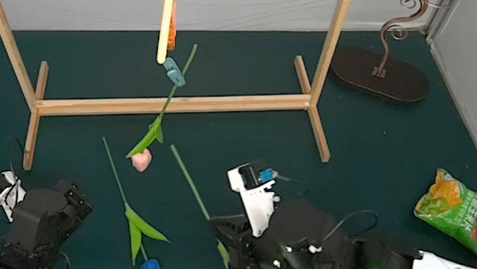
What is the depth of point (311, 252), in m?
0.544
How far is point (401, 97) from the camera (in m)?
1.107
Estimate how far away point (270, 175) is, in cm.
65.0
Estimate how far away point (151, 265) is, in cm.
84.5
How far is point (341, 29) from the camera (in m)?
0.899
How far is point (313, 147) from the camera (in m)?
1.045
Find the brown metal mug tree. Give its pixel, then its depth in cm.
(357, 69), 114.5 cm
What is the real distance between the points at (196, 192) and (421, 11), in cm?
57.9
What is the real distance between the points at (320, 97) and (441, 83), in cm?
32.3
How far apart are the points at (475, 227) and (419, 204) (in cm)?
9.4
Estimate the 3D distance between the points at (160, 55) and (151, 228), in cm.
37.8
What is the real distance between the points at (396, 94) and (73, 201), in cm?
74.7
